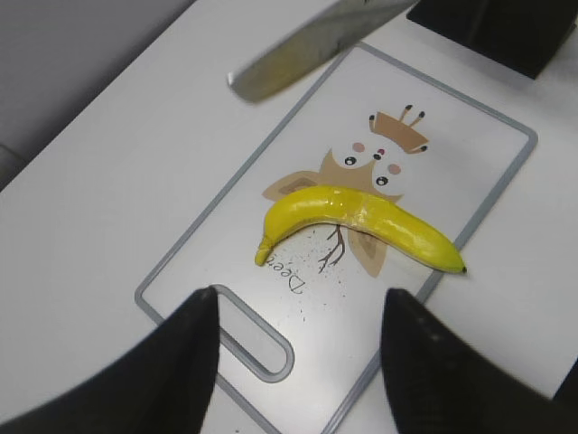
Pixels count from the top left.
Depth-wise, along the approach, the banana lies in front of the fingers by 27 cm.
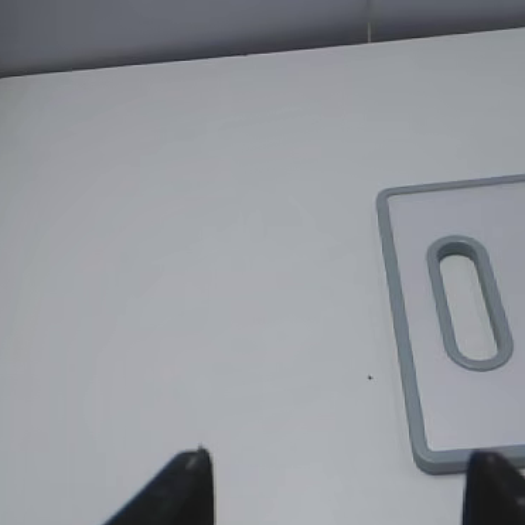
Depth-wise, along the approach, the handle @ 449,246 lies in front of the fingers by 36 cm.
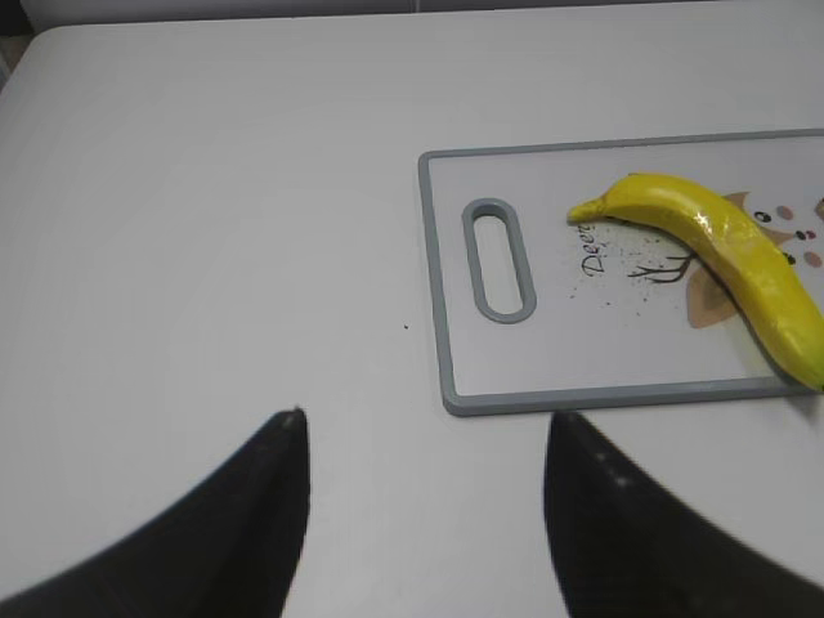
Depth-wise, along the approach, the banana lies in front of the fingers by 32 cm.
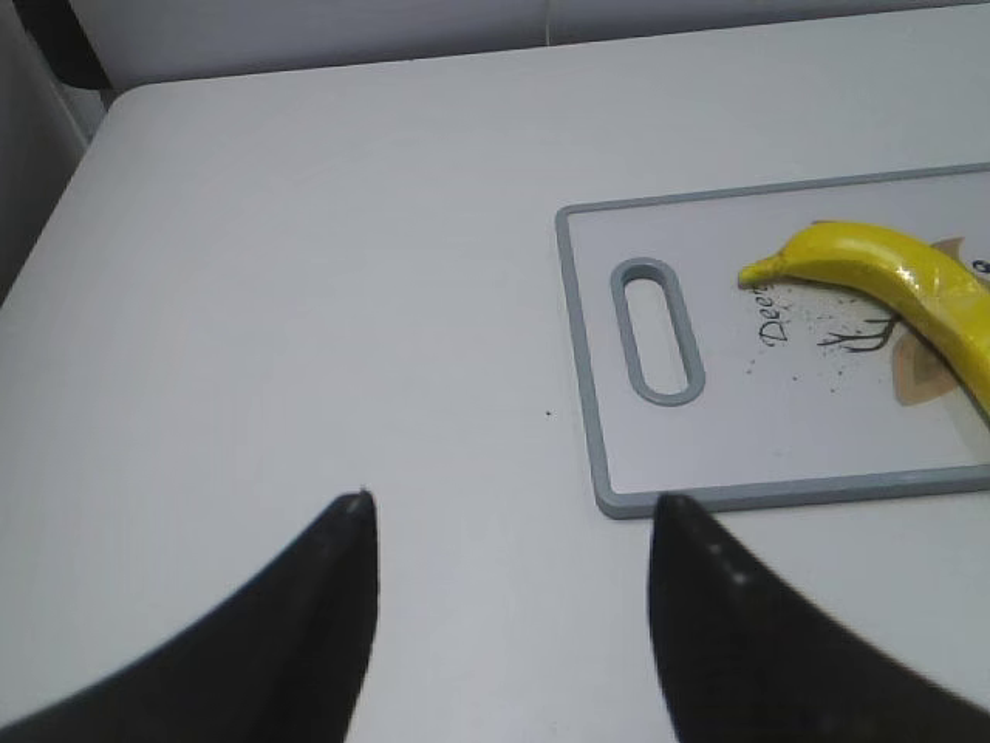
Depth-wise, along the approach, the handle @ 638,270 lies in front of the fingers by 36 cm.
